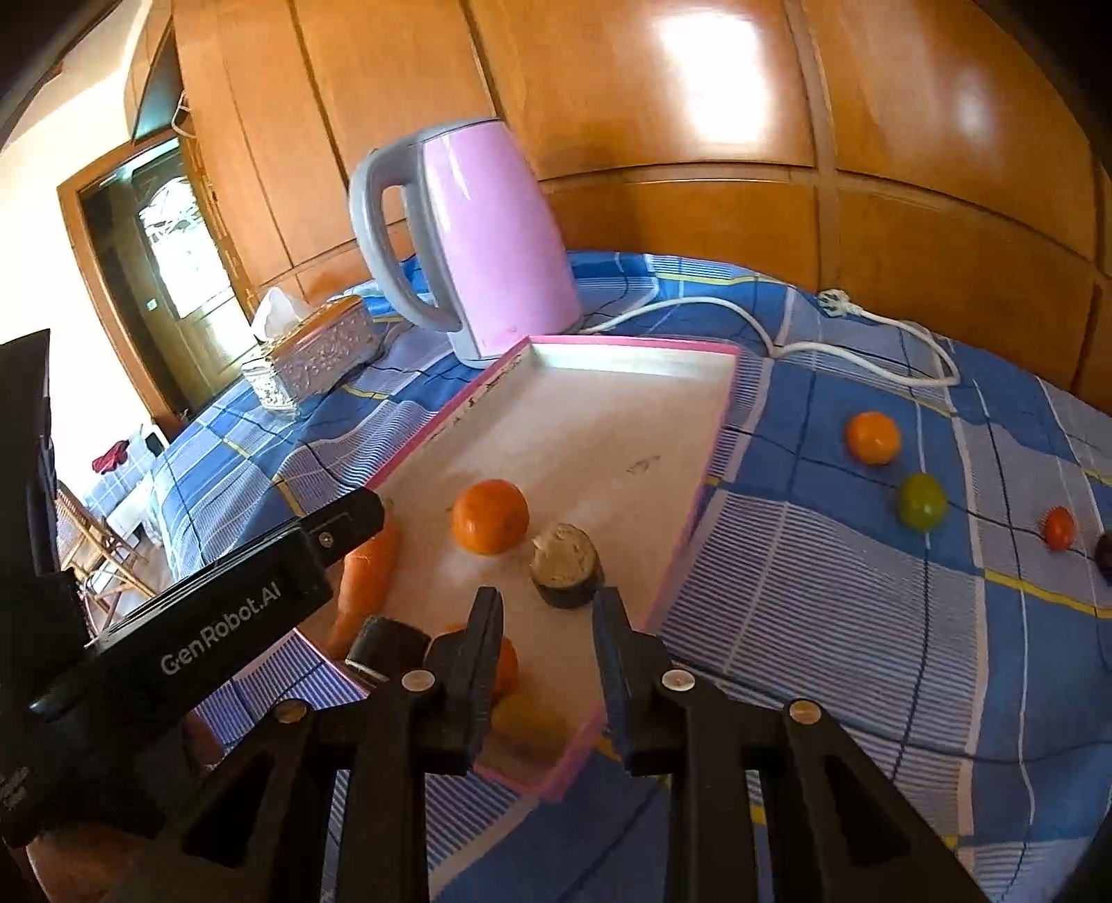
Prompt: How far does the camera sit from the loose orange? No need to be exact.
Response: Approximately 0.20 m.

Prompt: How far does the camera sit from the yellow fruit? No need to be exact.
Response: Approximately 0.16 m.

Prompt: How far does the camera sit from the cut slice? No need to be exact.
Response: Approximately 0.18 m.

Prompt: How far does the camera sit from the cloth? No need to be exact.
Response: Approximately 0.17 m.

